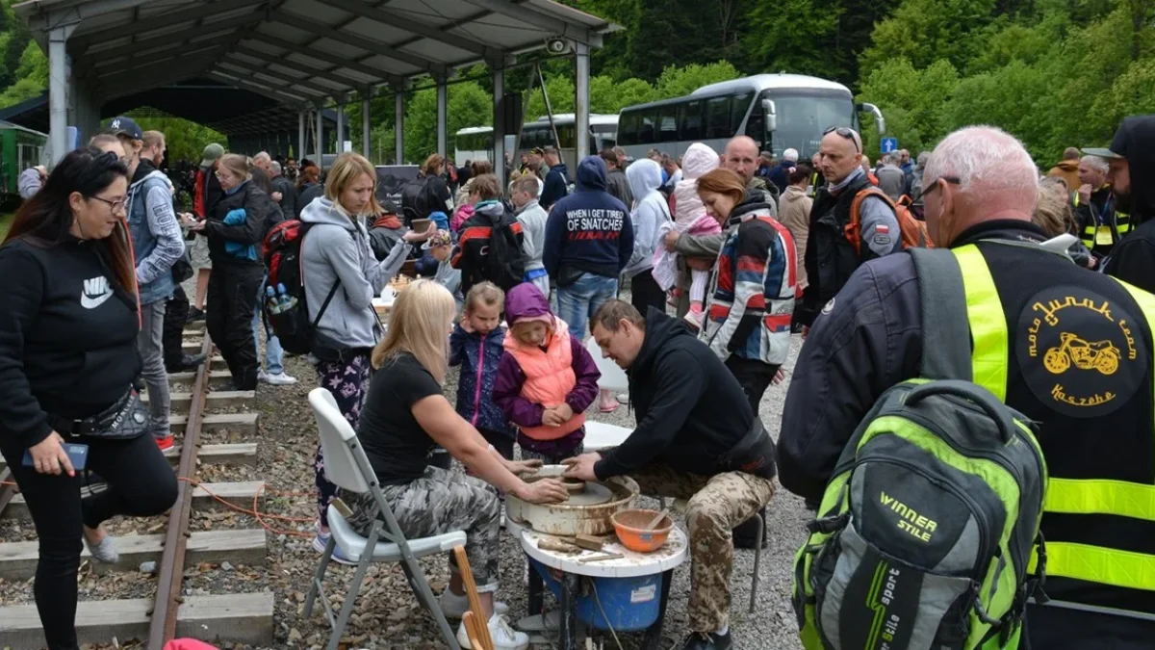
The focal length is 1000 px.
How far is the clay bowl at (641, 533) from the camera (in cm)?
387.9
